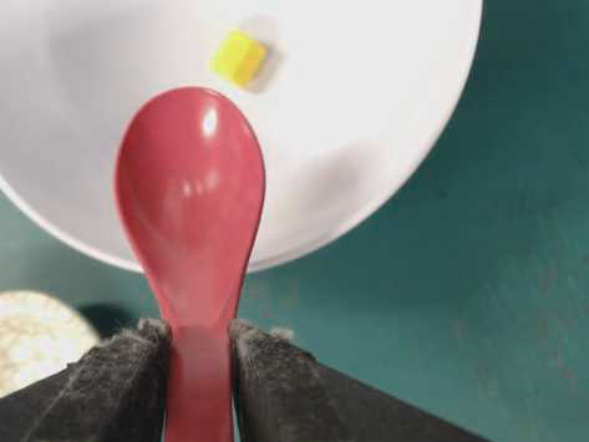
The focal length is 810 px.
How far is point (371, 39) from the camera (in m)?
0.26
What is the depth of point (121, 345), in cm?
13.4
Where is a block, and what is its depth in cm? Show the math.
Pixel: (238, 56)
Edge pixels: (227, 77), (251, 38)
Size in the image = √((251 − 227)² + (77 − 38)²) = 46 px
Real size ≈ 1.5 cm
Distance from the camera = focal length × real size / size in the image = 810 × 1.5 / 46 = 26.4 cm
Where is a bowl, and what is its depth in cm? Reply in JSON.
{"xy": [46, 112], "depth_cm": 25.8}
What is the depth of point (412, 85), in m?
0.24
